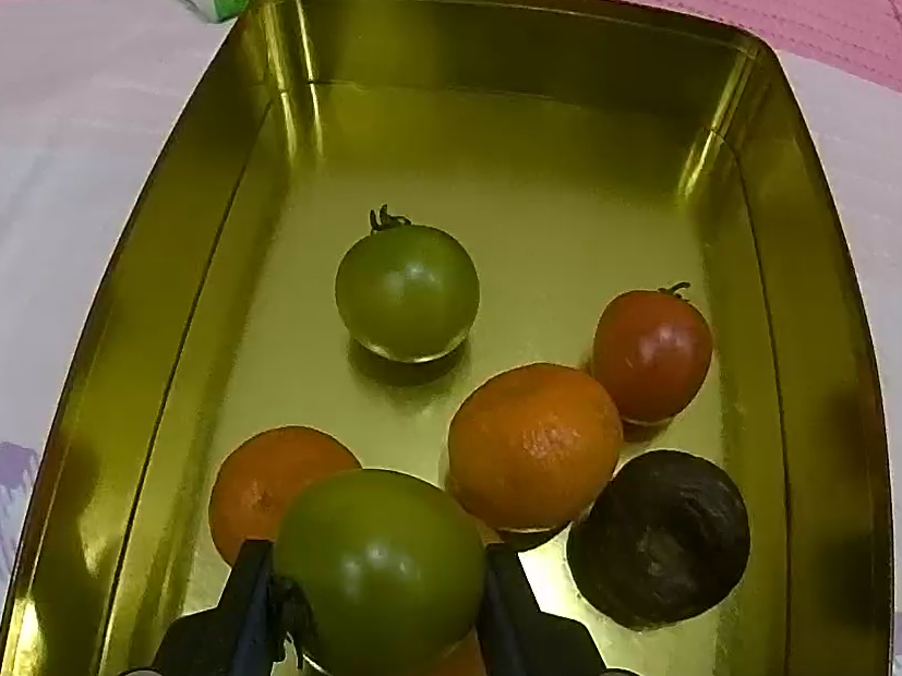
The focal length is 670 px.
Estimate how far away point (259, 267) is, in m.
0.199
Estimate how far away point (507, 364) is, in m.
0.180
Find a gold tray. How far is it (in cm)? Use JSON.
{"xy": [603, 149], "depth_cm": 21.2}
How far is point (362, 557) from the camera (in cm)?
9.8
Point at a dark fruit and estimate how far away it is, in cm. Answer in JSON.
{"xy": [658, 548], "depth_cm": 13.4}
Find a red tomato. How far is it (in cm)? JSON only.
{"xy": [652, 337], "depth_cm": 15.2}
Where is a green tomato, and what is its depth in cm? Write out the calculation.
Position in the image: (385, 558)
Opposite edges: (352, 470), (413, 674)
Size in the image = sqrt((413 - 352)^2 + (674 - 470)^2) = 213 px
Real size: about 3.4 cm
Distance = focal length * real size / size in the image = 670 * 3.4 / 213 = 10.7 cm
